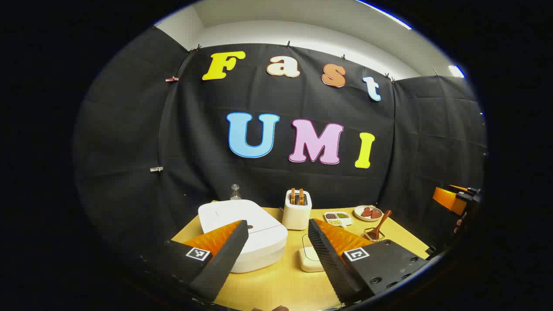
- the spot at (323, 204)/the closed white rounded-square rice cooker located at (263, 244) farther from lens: The spot at (323, 204)
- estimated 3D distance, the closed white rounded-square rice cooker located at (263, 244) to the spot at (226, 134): 725 mm
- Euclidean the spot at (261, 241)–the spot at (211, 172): 648 mm
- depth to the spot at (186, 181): 811 mm
